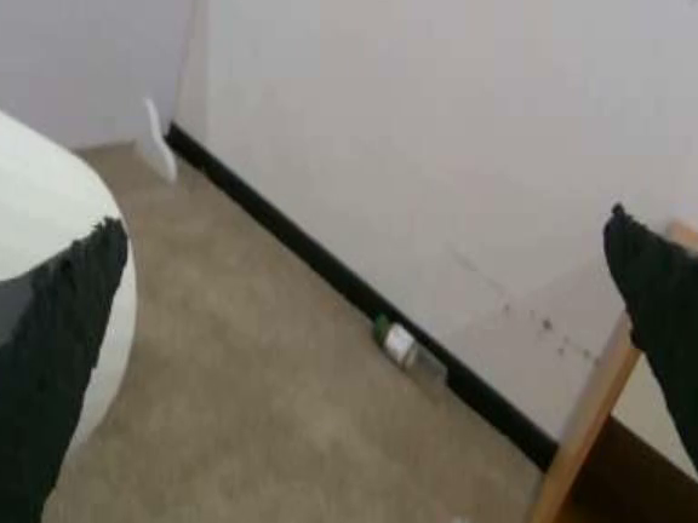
Query: How far away from the viewer does point (682, 111) sit (m)? Tell me briefly.
Result: Depth: 0.97 m.
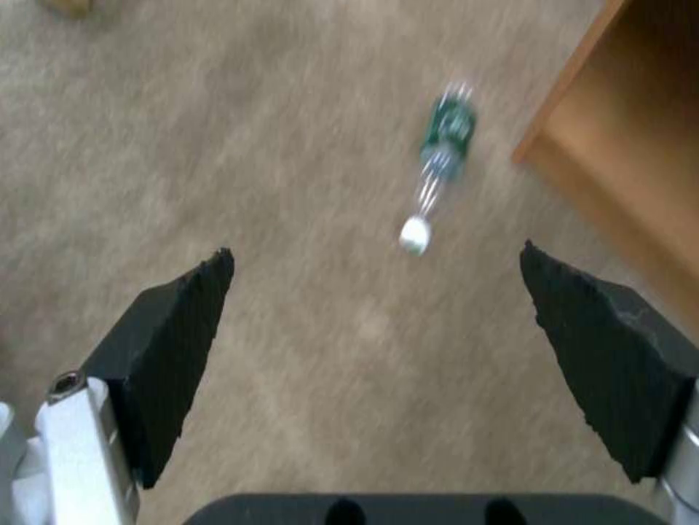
Query: How far away from the viewer does point (381, 71) sit (m)? Tell me briefly.
Result: Depth: 0.52 m.
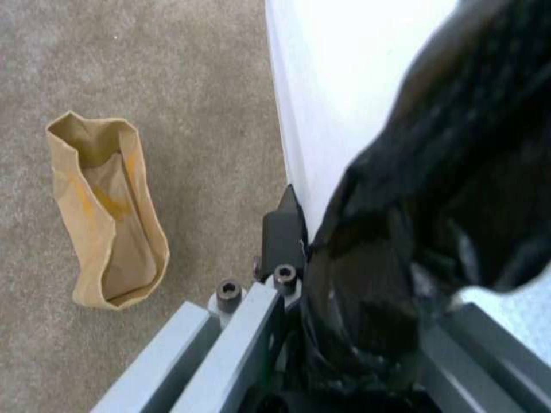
Query: How far away from the viewer does point (136, 133) sit (m)? Tell me briefly.
Result: Depth: 0.32 m.
